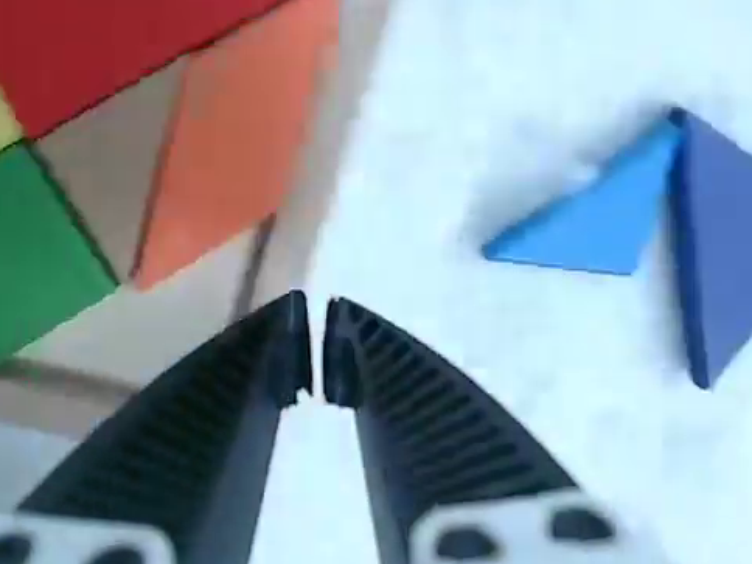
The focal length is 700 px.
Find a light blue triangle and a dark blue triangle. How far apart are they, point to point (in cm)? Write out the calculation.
Light blue triangle: at (588, 227), depth: about 14.5 cm
Dark blue triangle: at (743, 243), depth: about 14.9 cm
Gap in the image plane: about 3.4 cm
Depth gap = 14.9 - 14.5 = 0.4 cm
Distance = sqrt(gap in the image plane^2 + depth gap^2) = sqrt(3.4^2 + 0.4^2) = 3.4 cm
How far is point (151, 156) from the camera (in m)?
0.14
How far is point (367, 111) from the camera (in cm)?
14.7
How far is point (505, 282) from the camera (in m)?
0.16
